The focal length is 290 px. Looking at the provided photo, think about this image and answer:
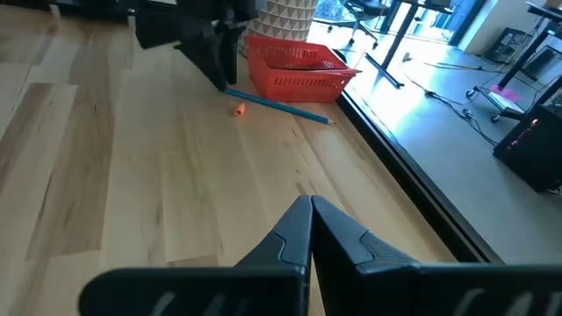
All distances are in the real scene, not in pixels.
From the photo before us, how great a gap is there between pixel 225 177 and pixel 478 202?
202.2cm

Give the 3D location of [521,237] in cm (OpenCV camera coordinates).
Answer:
(139.1, 46.7, 167.8)

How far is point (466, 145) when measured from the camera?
2372mm

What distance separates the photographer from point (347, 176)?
346mm

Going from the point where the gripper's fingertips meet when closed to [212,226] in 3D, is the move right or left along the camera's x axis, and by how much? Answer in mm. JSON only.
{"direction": "left", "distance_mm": 75}

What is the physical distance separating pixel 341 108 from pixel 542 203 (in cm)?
235.1

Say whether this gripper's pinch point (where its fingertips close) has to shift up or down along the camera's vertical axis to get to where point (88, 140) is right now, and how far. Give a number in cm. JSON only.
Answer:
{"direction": "up", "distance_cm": 3.7}

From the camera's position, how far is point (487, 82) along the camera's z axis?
3753 millimetres

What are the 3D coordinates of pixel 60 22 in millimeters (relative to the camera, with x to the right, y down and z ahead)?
(-349, -210, 435)

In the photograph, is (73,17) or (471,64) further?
(471,64)

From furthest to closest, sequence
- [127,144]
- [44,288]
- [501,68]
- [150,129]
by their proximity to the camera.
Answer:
[501,68]
[150,129]
[127,144]
[44,288]

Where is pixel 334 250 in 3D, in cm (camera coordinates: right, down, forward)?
(1.2, 2.3, 7.2)

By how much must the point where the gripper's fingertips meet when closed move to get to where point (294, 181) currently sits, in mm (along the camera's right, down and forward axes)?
(-2, 6, 208)

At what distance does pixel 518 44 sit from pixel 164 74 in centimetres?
521.1

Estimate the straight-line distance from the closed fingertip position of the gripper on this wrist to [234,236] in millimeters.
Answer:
156

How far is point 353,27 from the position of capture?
3.593m

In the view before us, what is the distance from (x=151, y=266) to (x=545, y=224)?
2.439m

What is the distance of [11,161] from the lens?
24.2 cm

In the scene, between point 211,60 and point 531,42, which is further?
point 531,42

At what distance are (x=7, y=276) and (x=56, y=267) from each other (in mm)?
25

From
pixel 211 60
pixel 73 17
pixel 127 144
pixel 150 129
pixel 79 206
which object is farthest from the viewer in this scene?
pixel 73 17

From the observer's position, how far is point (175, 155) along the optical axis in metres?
0.298

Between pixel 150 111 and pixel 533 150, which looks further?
pixel 533 150

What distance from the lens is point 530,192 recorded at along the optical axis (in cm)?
208.2

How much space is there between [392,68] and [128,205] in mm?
3508

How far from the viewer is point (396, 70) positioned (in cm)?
329.6

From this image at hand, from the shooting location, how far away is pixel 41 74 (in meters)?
0.337
